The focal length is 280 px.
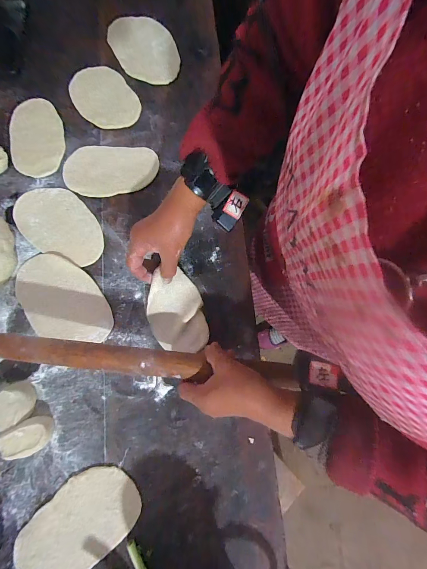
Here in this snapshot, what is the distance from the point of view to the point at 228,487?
14.53 inches

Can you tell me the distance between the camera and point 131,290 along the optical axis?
41.8cm

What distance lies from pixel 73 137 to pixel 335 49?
0.47 metres

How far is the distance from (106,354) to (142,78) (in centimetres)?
49.0

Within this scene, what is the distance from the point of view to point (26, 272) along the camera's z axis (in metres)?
0.41

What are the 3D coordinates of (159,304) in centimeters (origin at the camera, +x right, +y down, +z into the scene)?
(-7.8, 2.9, 40.3)

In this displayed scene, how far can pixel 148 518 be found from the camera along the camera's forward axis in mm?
364

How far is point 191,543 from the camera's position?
35.7 cm

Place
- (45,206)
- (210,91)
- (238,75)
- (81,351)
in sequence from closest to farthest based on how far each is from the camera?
(238,75)
(81,351)
(45,206)
(210,91)

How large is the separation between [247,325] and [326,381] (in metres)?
0.14

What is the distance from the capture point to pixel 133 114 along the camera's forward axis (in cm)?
47.7

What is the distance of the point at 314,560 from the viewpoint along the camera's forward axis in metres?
1.06

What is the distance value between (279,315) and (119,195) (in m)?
0.40

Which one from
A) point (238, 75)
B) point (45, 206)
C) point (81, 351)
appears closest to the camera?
point (238, 75)

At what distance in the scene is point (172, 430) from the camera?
382 mm

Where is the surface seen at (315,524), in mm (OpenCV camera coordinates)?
(422, 990, 1142)

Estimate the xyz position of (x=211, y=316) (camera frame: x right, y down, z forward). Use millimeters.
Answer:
(-3, 47, 409)

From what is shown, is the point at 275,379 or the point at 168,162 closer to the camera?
the point at 275,379

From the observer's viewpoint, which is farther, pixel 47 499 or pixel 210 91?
pixel 210 91

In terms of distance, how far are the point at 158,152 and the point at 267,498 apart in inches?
21.27

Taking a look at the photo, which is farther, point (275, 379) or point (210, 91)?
point (210, 91)

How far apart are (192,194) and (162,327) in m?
0.20

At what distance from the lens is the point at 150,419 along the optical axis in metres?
0.38
